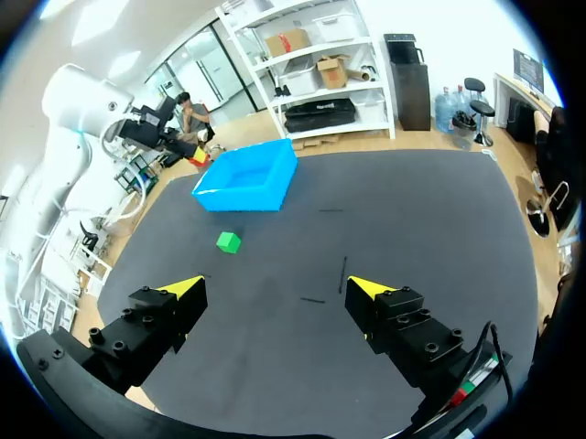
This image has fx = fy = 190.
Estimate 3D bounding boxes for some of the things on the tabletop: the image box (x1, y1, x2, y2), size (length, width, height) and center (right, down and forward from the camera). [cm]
green cube: [217, 231, 241, 254], [3.4, 3.3, 2.8], [-12.2, 4.9, 35.9] cm

